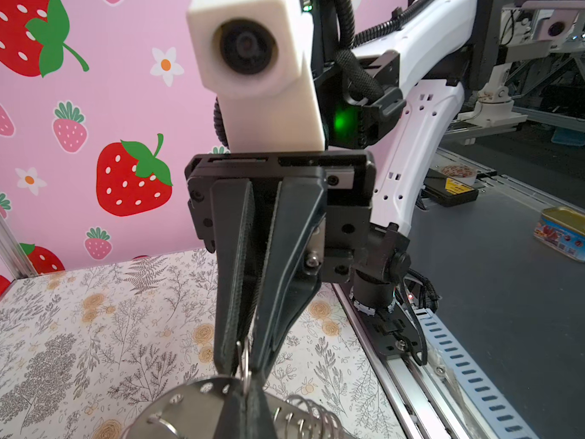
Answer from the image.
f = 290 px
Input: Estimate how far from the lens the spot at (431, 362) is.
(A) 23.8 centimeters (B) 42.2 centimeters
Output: B
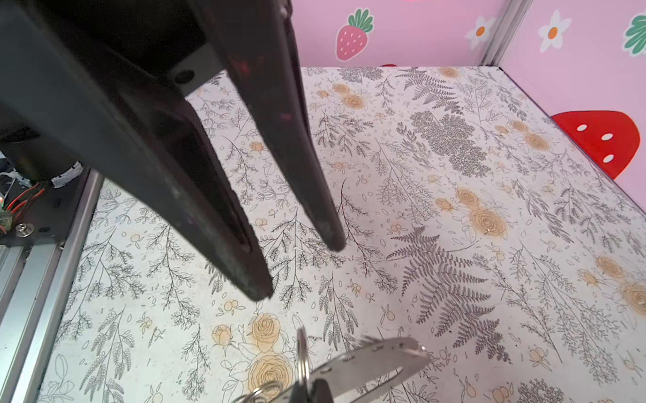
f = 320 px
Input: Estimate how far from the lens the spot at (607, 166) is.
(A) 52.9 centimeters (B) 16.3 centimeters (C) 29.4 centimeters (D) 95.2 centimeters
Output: A
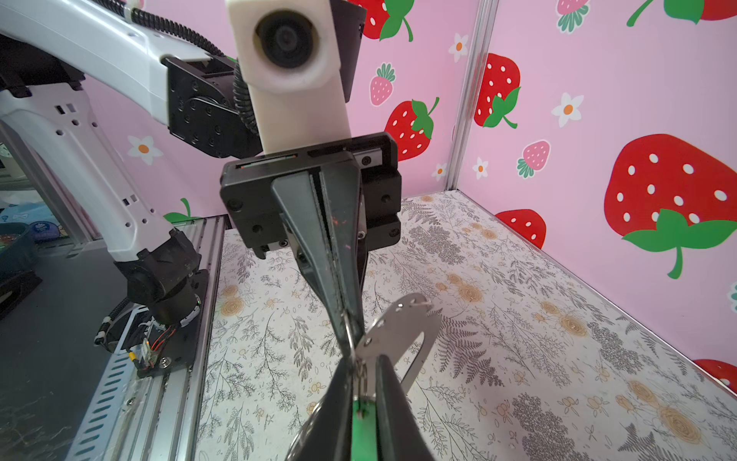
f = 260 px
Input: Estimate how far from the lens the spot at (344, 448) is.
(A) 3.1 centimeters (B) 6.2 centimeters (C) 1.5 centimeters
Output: B
